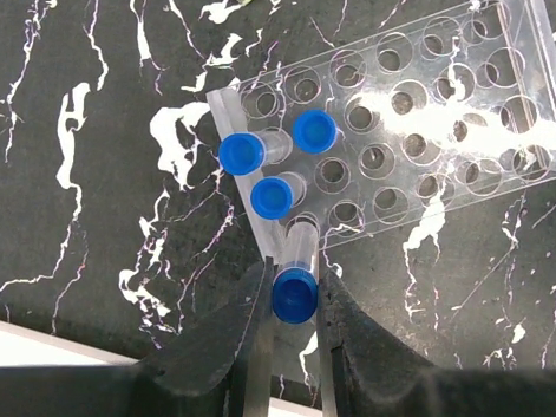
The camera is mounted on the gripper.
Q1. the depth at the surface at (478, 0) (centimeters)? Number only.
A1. 21.4

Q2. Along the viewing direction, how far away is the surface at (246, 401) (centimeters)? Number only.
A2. 7.2

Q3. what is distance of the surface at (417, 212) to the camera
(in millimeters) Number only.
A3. 234

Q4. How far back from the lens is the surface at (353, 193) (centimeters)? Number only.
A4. 23.4

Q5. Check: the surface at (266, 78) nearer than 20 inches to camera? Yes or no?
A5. Yes

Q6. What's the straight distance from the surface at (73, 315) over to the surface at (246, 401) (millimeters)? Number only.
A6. 220

